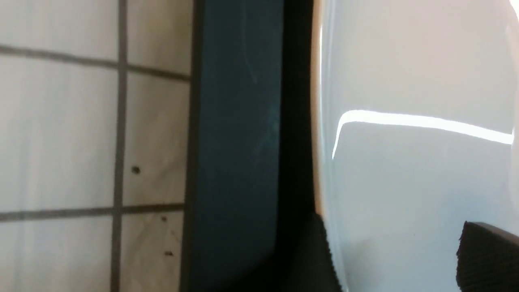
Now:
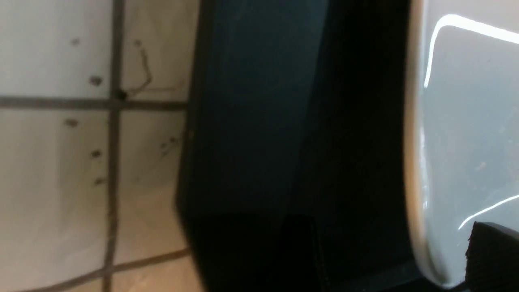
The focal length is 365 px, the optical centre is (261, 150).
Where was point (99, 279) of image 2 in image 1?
out of view
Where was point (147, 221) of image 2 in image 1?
out of view
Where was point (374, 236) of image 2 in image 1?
out of view
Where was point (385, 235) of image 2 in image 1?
out of view
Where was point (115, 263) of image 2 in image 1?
out of view
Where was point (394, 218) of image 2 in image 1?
out of view
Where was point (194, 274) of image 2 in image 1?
out of view
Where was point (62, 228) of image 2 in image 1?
out of view
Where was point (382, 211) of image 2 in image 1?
out of view
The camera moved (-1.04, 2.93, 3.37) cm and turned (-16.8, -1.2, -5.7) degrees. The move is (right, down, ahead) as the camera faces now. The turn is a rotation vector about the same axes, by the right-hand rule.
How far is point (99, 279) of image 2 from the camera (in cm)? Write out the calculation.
Same point in image 1: out of view, so can't triangulate
Estimated depth ≈ 8.4 cm
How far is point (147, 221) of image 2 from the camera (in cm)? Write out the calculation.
Same point in image 1: out of view, so can't triangulate
Estimated depth ≈ 8.8 cm
